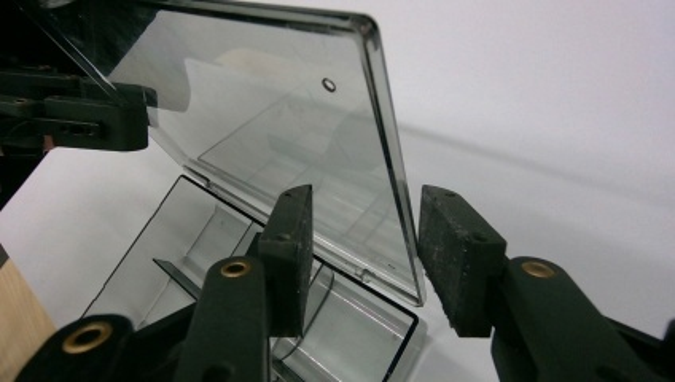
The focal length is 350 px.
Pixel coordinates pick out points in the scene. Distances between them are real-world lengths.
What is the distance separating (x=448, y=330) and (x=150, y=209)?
0.851ft

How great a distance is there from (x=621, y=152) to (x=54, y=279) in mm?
439

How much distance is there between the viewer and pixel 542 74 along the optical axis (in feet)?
0.709

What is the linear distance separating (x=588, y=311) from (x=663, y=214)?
15.2 centimetres

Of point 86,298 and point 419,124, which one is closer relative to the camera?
point 419,124

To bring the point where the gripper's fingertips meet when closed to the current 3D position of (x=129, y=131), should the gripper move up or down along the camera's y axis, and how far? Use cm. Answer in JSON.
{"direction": "up", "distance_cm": 3.6}

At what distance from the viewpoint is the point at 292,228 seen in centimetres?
7.9

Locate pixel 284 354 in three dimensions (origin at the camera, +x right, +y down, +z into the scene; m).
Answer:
(-0.030, 0.095, 0.200)

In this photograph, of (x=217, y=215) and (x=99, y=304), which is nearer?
(x=99, y=304)

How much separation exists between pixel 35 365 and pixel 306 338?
16.2 cm

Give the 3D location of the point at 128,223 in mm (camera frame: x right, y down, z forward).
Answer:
(-185, 29, 306)

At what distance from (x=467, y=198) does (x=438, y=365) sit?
9.1 centimetres

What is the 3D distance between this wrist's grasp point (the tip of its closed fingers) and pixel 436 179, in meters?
0.115

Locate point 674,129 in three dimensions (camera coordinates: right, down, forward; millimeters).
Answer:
(173, -31, 176)

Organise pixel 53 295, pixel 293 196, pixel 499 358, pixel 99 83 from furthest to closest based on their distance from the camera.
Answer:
1. pixel 53 295
2. pixel 99 83
3. pixel 293 196
4. pixel 499 358

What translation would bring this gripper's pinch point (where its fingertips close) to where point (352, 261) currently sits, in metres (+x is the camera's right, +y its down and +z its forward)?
(-0.001, 0.028, 0.055)

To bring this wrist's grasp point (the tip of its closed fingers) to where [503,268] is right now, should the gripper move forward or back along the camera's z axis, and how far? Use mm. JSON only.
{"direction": "back", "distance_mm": 39}

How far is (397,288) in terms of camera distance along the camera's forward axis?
0.152 meters

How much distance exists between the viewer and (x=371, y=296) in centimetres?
19.8

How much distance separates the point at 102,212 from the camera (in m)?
0.326

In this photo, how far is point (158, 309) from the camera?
0.823 ft

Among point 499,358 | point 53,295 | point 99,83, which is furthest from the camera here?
point 53,295

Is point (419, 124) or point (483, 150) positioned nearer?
point (483, 150)

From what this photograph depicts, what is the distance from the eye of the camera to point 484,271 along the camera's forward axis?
0.243ft

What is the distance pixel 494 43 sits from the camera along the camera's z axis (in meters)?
0.239

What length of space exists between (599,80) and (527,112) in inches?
1.65

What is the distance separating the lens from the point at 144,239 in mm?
228
